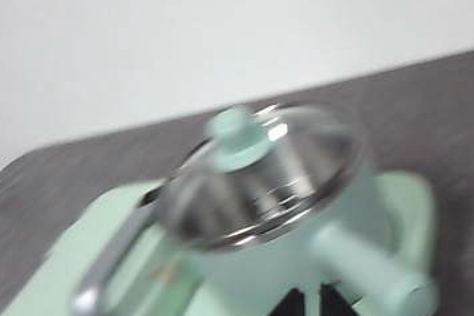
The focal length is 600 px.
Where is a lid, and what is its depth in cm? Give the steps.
Position in the image: (270, 165)
Edges: (171, 231), (336, 110)
Apparent size = √((336 − 171)² + (231 − 110)²) = 205 px
Physical size ≈ 14.5 cm
Depth = focal length × physical size ÷ apparent size = 600 × 14.5 ÷ 205 = 42.4 cm
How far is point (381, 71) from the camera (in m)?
0.810
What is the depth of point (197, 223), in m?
0.428
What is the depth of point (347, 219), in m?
0.380
